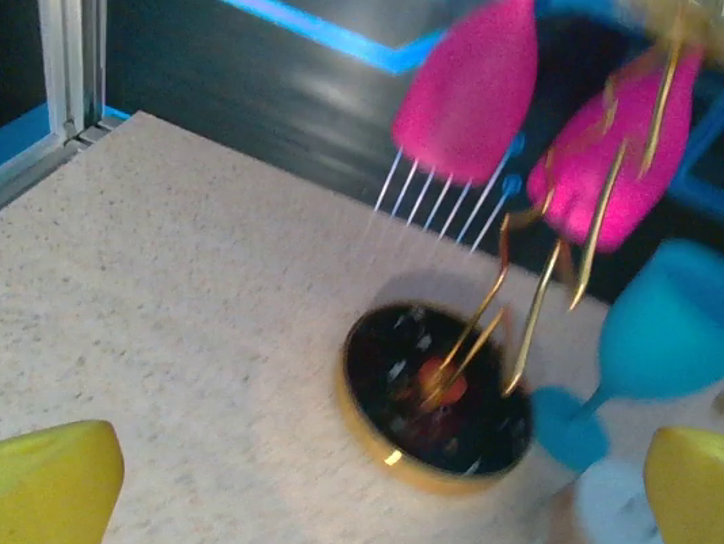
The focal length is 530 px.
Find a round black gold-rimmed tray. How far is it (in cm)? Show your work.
Position in the image: (460, 447)
Edge pixels: (350, 331), (512, 465)
Size in the image = sqrt((512 - 350)**2 + (465 - 331)**2) = 210 px
Actual size ~ 14.6 cm
Distance from the camera = focal length * actual size / size in the image = 530 * 14.6 / 210 = 36.8 cm
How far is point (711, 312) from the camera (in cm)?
32.6
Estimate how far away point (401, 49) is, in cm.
45.4
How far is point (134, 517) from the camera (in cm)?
28.0
